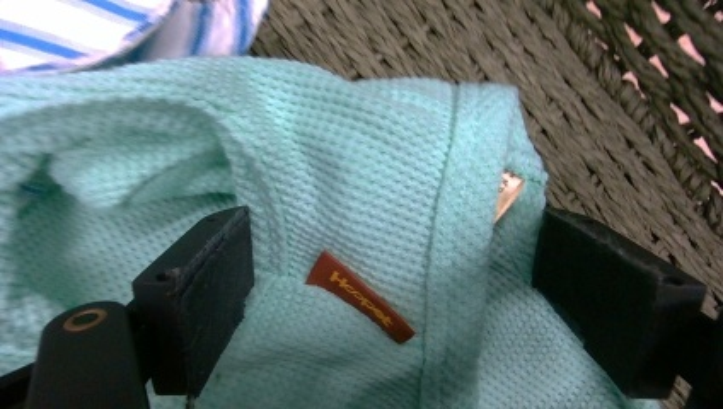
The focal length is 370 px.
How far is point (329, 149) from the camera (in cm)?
9.6
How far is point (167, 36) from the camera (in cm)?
11.4
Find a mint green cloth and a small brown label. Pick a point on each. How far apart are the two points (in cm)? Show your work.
Mint green cloth: pixel (362, 164), depth ≈ 9.5 cm
Small brown label: pixel (333, 276), depth ≈ 10.1 cm
Offset in the image plane ≈ 3.1 cm
Depth offset = 10.1 - 9.5 = 0.6 cm
Total distance = √(offset in the image plane² + depth offset²) = √(3.1² + 0.6²) = 3.2 cm
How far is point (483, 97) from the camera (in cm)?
10.2
